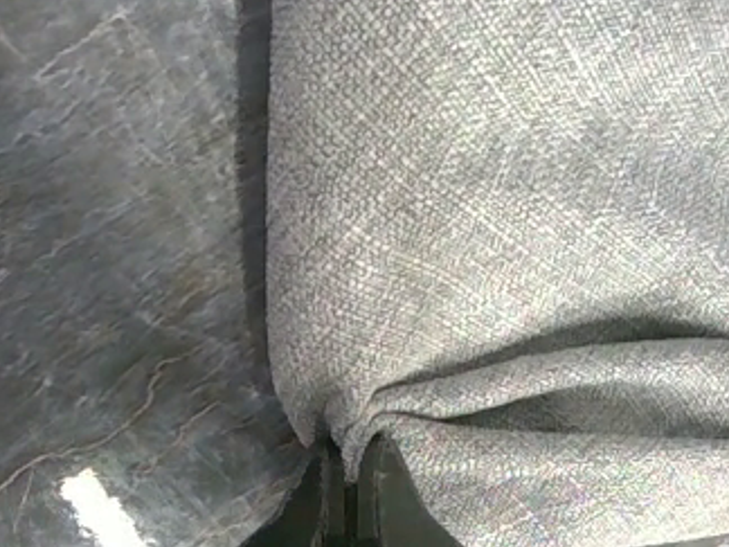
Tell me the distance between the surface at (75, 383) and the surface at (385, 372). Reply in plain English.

The segment joining the surface at (75, 383) and the surface at (385, 372) has a length of 0.047 m.

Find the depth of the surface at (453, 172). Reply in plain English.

The surface at (453, 172) is at a depth of 0.129 m.

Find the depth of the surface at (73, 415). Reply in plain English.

The z-distance from the camera to the surface at (73, 415) is 0.125 m.

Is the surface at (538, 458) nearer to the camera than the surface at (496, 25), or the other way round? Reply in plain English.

Between the surface at (496, 25) and the surface at (538, 458), the one more in the foreground is the surface at (496, 25).

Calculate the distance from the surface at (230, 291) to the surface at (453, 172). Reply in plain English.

Going straight from the surface at (230, 291) to the surface at (453, 172) covers 0.036 m.

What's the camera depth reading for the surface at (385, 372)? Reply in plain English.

From where the picture was taken, the surface at (385, 372) is about 0.140 m away.

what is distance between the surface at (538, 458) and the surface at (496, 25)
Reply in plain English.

The Euclidean distance from the surface at (538, 458) to the surface at (496, 25) measures 0.076 m.

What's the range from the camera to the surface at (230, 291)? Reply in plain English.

The surface at (230, 291) sits 0.127 m from the camera.

